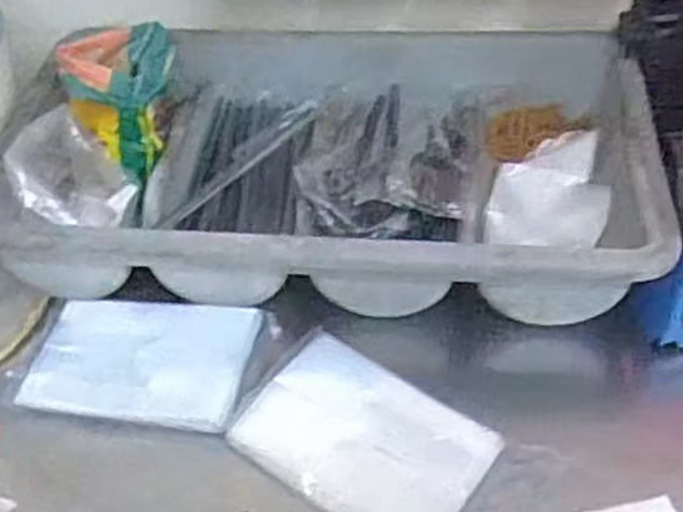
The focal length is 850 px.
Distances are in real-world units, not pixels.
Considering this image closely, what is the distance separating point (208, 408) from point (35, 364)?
13.4cm

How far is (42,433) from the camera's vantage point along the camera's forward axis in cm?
55.5

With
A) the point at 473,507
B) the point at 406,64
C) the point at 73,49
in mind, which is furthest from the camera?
the point at 406,64

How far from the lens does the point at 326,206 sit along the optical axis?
0.582 meters

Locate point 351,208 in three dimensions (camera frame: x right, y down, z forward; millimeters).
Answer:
(7, -33, 593)

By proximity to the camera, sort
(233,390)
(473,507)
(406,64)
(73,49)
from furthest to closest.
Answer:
(406,64) → (73,49) → (233,390) → (473,507)

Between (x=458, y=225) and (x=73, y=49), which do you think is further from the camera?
(x=73, y=49)

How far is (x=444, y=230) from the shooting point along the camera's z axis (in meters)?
0.600

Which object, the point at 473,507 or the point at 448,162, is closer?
the point at 473,507

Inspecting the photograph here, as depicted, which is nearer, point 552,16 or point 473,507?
point 473,507

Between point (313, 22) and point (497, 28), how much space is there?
0.519 ft

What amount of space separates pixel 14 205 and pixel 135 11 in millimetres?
324

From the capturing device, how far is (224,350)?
1.971 feet

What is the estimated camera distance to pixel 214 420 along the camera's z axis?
1.856 feet

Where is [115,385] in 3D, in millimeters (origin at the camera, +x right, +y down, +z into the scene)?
(-156, 89, 581)

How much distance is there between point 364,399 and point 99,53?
1.161 ft

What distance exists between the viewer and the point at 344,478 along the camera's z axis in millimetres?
544

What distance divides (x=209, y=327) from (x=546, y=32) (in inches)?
14.65

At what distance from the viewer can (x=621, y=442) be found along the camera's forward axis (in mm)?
617

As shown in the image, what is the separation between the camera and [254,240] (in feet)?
1.832

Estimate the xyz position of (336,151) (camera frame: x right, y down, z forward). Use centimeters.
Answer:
(-0.4, -7.5, 61.6)

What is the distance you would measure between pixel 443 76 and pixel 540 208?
16.6 centimetres

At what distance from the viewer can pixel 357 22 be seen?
0.741 m
